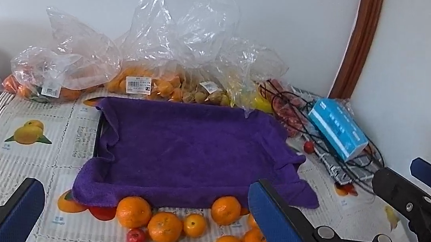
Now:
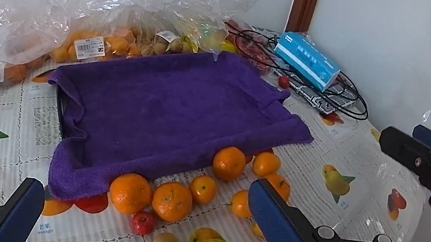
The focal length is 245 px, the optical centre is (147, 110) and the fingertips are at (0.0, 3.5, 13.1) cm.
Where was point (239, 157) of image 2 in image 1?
[235, 207]
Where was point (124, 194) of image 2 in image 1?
[126, 210]
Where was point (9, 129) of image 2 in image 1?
[54, 138]
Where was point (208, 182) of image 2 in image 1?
[199, 220]
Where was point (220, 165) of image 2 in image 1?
[216, 209]
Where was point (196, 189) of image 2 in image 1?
[187, 223]
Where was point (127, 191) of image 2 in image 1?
[129, 209]
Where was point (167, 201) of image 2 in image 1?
[159, 226]
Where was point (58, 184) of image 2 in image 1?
[80, 190]
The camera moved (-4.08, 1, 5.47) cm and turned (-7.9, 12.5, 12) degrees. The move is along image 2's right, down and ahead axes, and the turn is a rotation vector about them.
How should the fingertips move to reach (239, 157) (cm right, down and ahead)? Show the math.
Match in image 1: (235, 207)
Lens distortion: too large to triangulate
Depth by eye ~ 27.0 cm
Right of the camera ~ 10.9 cm
Down from the camera ~ 5.6 cm
From the fingertips = (right, down, depth) - fingertips = (10.9, 5.6, 27.0) - (0.0, 3.5, 13.1) = (10.9, 2.1, 13.9) cm
If I closed now, would that point be between the fingertips? no
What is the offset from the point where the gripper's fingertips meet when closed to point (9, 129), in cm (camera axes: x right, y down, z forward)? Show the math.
Match in image 1: (54, 138)
Lens distortion: too large to triangulate
Depth by eye ~ 30.9 cm
Right of the camera ~ -19.6 cm
Down from the camera ~ 2.8 cm
From the fingertips = (right, down, depth) - fingertips = (-19.6, 2.8, 30.9) - (0.0, 3.5, 13.1) = (-19.6, -0.7, 17.8) cm
If I closed now, would that point be between the fingertips? no
